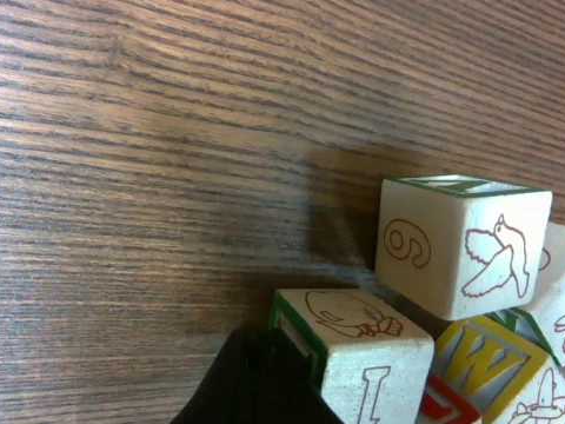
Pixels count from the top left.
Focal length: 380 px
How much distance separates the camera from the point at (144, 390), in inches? 3.9 in
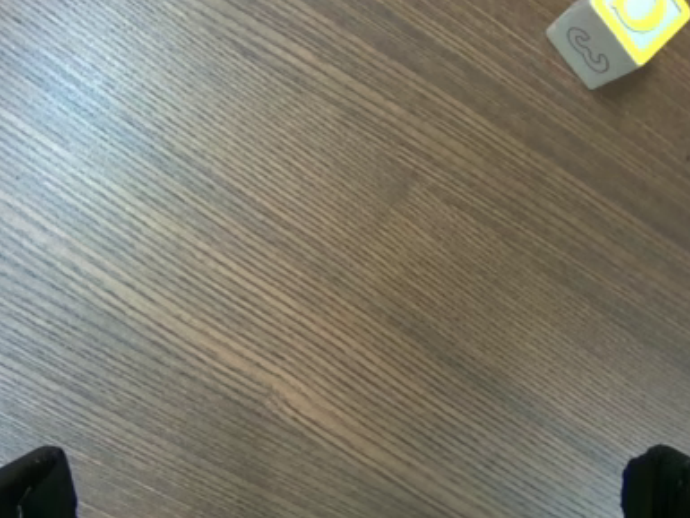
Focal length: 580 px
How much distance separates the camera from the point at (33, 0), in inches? 7.8 in
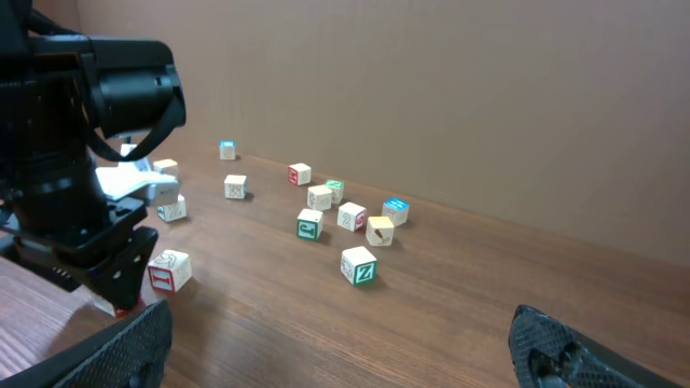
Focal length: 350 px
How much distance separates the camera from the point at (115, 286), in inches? 10.9 in
